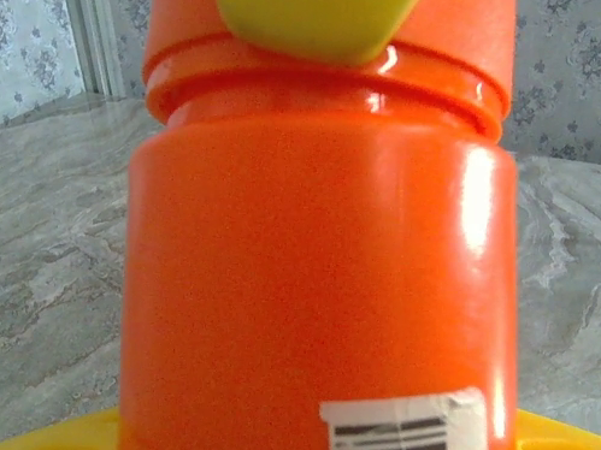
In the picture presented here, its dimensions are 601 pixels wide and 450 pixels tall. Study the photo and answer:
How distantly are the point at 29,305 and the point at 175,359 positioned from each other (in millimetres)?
305

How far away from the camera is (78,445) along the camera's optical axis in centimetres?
6.6

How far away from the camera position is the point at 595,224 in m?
0.42

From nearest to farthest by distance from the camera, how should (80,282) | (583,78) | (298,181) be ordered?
(298,181)
(80,282)
(583,78)

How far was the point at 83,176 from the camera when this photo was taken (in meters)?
0.46

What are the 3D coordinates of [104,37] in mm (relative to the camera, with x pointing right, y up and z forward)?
(-279, 266, 676)

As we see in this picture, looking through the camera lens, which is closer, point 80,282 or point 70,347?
point 70,347

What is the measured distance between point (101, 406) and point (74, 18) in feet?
1.95

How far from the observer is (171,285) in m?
0.05

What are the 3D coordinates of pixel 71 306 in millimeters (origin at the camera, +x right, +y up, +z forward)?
(-149, -53, 305)

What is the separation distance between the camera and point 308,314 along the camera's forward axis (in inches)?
1.83

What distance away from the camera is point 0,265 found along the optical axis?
336 millimetres

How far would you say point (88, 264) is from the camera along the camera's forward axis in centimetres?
34.2

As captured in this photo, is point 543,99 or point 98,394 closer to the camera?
point 98,394

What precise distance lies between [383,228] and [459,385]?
0.02 meters

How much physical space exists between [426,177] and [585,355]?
30.1 centimetres

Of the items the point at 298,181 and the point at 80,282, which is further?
the point at 80,282

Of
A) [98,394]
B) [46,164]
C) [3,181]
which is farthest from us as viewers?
[46,164]

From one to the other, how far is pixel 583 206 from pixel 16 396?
0.47 metres

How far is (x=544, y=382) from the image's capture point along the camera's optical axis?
0.880 feet

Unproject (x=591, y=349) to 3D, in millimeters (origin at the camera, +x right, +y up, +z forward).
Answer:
(183, -78, 291)

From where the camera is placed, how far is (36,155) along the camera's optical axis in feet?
1.59

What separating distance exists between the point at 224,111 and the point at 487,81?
32 mm
